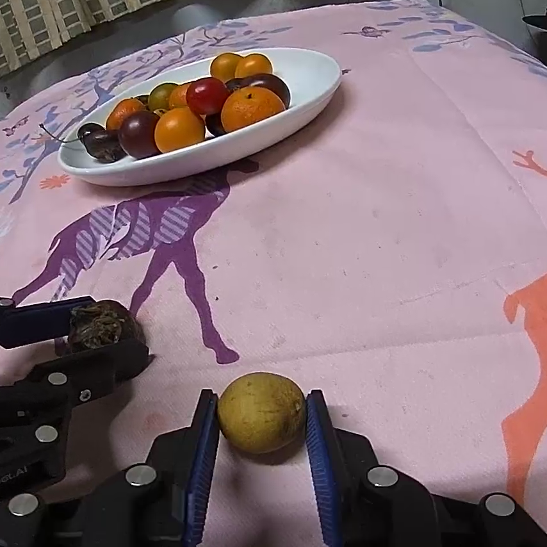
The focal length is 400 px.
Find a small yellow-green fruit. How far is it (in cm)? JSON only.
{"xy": [261, 421], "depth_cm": 10.6}
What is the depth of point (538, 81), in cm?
25.0
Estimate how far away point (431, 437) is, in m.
0.12
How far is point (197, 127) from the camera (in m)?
0.26
